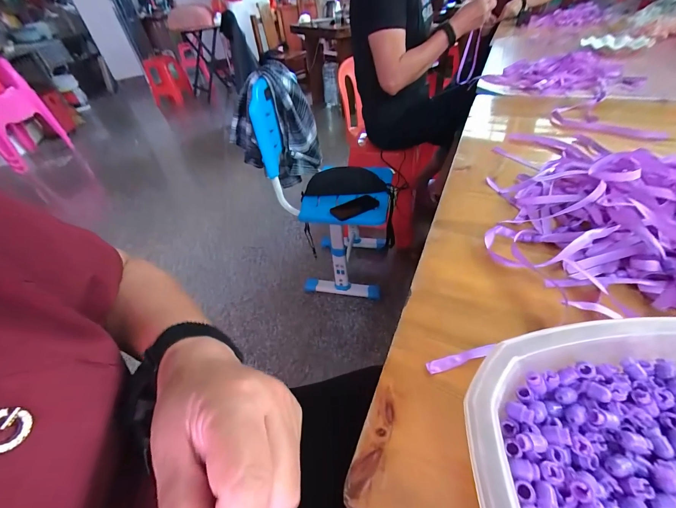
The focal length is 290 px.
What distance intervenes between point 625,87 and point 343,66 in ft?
4.609

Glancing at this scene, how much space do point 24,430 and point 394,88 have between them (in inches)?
41.62

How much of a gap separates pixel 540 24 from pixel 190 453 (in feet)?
7.326

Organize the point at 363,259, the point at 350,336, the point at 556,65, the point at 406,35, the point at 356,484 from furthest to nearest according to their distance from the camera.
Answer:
1. the point at 363,259
2. the point at 350,336
3. the point at 406,35
4. the point at 556,65
5. the point at 356,484

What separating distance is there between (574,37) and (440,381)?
1.555 meters

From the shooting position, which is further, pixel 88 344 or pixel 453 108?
pixel 453 108

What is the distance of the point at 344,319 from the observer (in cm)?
118.2

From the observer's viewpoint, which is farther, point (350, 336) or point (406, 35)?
point (350, 336)

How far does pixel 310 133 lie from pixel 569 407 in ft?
3.415

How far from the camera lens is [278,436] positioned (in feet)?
0.442

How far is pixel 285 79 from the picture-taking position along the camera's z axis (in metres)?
0.967

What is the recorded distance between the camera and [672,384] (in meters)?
0.158

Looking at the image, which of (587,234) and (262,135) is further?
(262,135)

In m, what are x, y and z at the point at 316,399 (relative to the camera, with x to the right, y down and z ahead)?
(-0.034, 0.233, 0.469)

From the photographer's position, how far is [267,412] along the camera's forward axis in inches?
5.48

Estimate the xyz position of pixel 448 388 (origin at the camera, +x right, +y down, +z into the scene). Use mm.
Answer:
(84, 102, 221)

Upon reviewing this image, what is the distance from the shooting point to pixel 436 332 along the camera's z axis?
0.846 feet

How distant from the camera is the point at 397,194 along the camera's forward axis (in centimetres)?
120.5

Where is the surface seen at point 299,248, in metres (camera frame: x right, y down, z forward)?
(-0.205, -0.029, 1.551)

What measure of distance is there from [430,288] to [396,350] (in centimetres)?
7.9

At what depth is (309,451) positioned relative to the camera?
0.431 m

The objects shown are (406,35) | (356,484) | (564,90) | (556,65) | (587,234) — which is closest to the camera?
(356,484)

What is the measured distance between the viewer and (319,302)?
126.8cm
